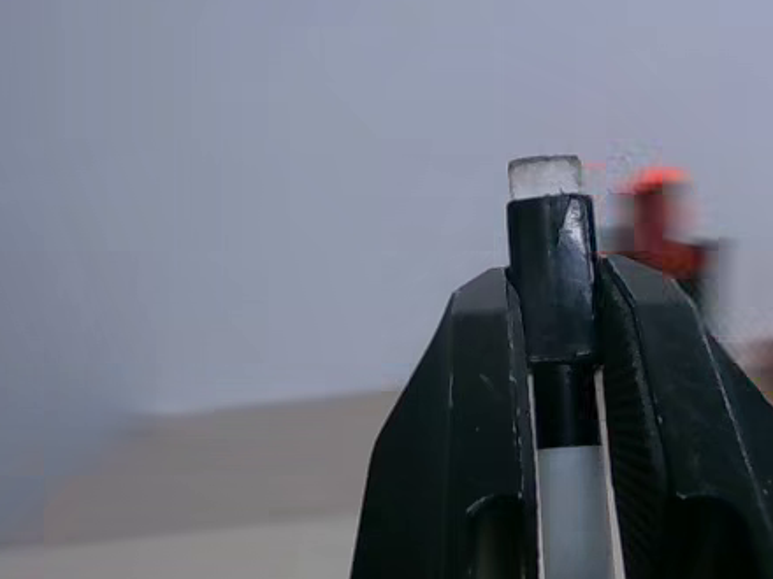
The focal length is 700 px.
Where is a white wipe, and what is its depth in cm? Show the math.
Position in the image: (541, 174)
Edge pixels: (510, 180), (580, 171)
Size in pixels = sqrt((580 - 510)**2 + (180 - 171)**2) = 71 px
True size ~ 1.0 cm
Distance = focal length * true size / size in pixels = 700 * 1.0 / 71 = 9.9 cm
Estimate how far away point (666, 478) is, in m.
0.061
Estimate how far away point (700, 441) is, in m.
0.063
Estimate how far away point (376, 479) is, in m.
0.064
